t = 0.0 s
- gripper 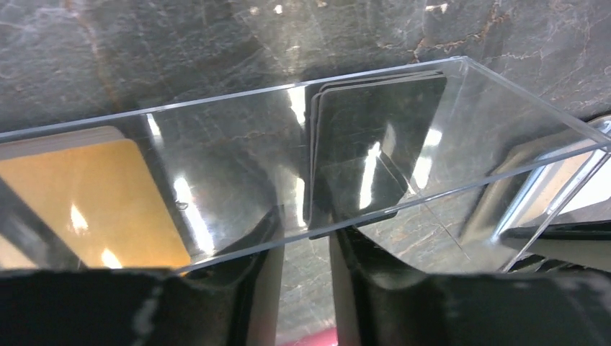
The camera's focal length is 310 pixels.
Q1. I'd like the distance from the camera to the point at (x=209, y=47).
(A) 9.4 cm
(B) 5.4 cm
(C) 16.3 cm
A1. (A) 9.4 cm

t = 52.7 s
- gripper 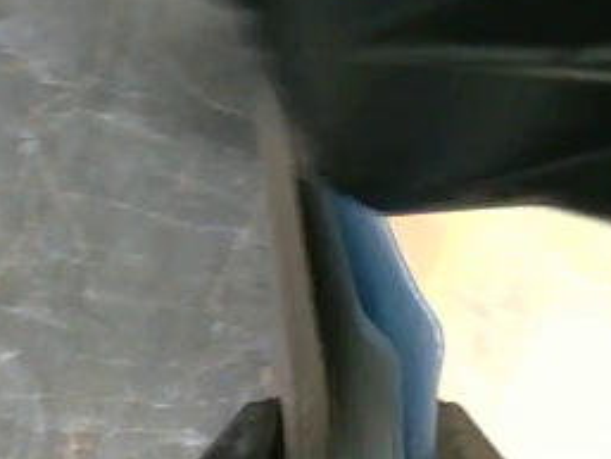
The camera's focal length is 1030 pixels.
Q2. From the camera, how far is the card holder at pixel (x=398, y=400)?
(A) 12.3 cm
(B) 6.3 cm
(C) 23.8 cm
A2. (A) 12.3 cm

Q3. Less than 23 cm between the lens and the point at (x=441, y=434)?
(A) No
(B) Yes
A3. (B) Yes

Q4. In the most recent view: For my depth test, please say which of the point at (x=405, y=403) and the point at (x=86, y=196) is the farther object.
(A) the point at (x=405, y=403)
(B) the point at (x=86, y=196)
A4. (B) the point at (x=86, y=196)

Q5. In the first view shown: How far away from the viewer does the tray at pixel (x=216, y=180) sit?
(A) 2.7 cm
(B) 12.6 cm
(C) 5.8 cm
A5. (B) 12.6 cm

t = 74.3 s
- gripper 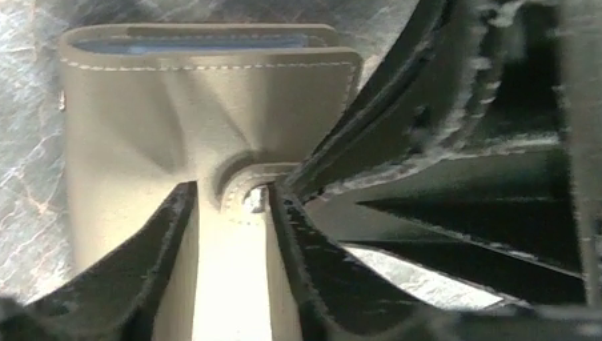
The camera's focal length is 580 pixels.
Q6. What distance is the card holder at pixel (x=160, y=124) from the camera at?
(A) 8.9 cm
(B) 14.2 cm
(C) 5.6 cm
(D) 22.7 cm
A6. (B) 14.2 cm

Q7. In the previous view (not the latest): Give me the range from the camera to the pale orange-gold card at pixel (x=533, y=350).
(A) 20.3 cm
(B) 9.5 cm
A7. (A) 20.3 cm

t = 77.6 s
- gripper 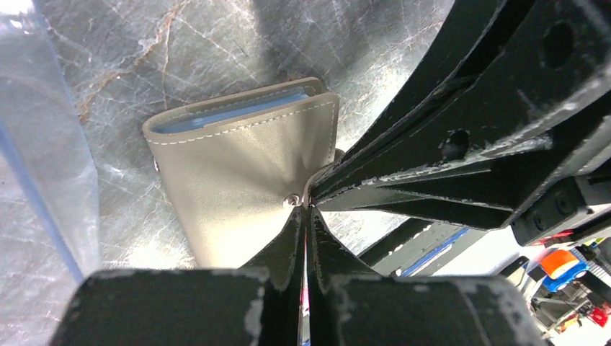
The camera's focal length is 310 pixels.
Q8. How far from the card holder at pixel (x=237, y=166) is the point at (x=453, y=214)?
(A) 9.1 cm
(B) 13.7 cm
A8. (A) 9.1 cm

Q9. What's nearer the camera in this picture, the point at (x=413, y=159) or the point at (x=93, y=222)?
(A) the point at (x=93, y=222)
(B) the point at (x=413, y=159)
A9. (B) the point at (x=413, y=159)

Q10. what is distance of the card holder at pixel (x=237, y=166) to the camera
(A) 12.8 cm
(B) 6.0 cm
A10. (A) 12.8 cm

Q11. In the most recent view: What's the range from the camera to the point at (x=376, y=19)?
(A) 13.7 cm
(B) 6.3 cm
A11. (A) 13.7 cm

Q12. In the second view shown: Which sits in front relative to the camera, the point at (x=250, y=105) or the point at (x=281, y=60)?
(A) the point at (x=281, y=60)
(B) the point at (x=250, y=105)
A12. (A) the point at (x=281, y=60)

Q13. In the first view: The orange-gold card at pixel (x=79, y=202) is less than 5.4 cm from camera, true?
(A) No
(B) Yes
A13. (A) No

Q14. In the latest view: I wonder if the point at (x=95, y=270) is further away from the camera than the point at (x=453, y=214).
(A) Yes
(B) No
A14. (A) Yes

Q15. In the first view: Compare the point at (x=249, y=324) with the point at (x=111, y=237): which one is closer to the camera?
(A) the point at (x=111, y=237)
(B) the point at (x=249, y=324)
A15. (B) the point at (x=249, y=324)

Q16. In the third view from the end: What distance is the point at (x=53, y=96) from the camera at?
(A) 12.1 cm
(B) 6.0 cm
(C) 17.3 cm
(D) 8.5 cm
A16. (C) 17.3 cm

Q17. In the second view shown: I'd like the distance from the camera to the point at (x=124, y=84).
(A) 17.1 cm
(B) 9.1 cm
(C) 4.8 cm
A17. (A) 17.1 cm

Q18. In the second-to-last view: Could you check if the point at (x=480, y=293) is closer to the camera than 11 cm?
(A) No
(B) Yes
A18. (A) No

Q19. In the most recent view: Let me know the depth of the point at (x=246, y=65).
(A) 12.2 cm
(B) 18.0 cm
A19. (A) 12.2 cm

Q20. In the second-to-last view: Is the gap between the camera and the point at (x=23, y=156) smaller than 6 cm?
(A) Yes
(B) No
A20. (B) No

